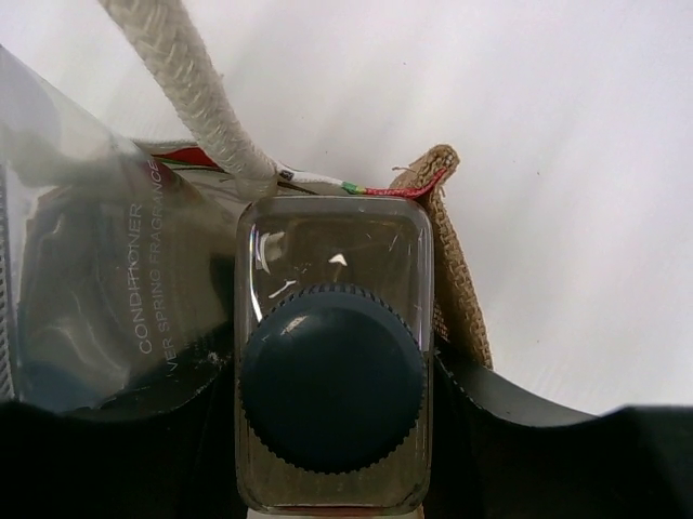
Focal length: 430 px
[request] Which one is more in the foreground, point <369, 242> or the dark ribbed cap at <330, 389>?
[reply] the dark ribbed cap at <330, 389>
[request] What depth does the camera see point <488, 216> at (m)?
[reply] 0.254 metres
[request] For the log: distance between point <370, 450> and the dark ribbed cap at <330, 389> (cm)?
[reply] 1.3 centimetres
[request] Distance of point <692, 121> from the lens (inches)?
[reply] 10.0 inches
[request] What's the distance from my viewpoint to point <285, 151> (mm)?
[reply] 253 millimetres
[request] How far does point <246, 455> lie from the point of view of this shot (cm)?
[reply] 9.5 centimetres
